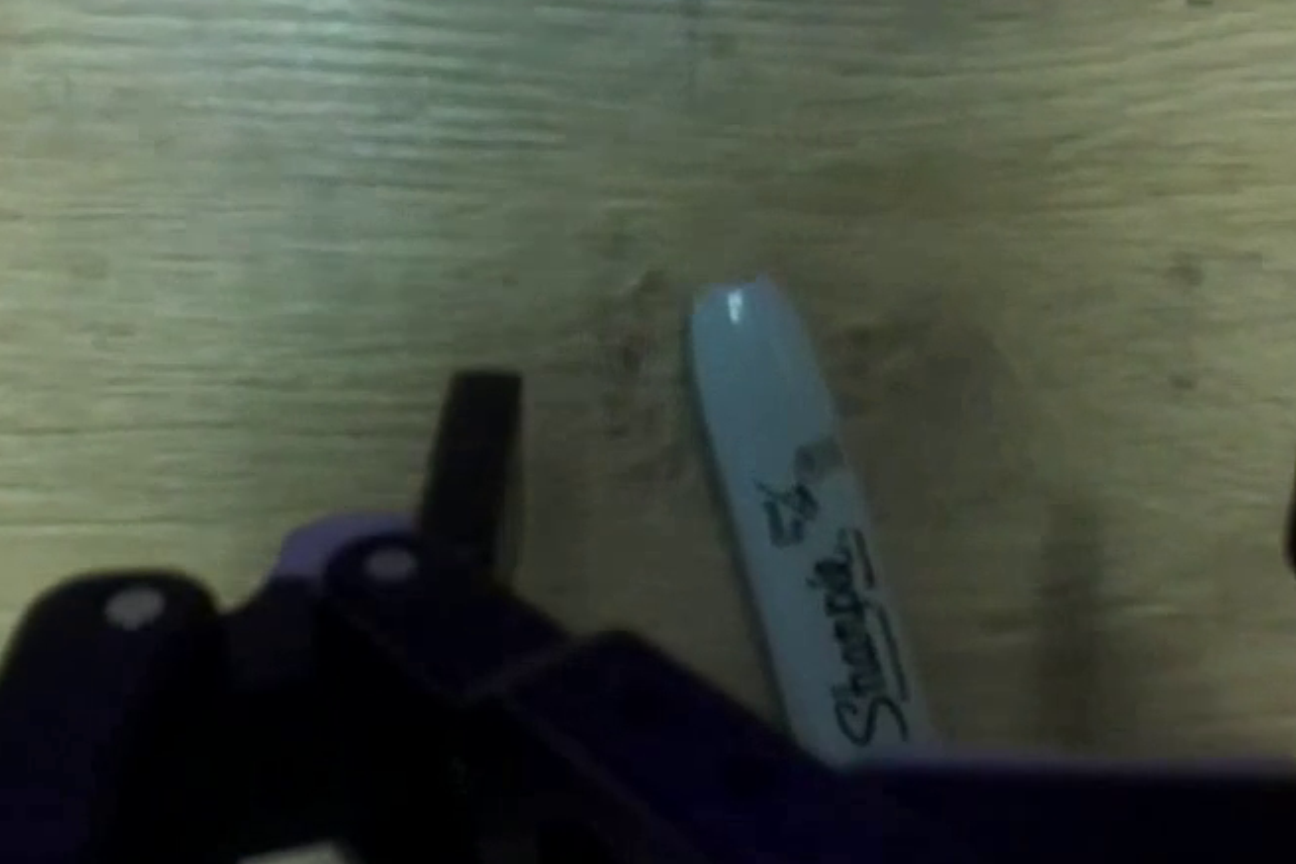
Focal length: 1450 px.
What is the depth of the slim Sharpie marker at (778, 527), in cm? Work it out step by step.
Physical size ≈ 2.1 cm
Edge pixels: (731, 541), (864, 503)
Size in the image = √((864 − 731)² + (541 − 503)²) = 138 px
Distance = focal length × physical size ÷ size in the image = 1450 × 2.1 ÷ 138 = 22.1 cm
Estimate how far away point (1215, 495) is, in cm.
24.0
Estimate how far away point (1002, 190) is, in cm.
23.4
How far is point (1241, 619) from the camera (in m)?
0.242
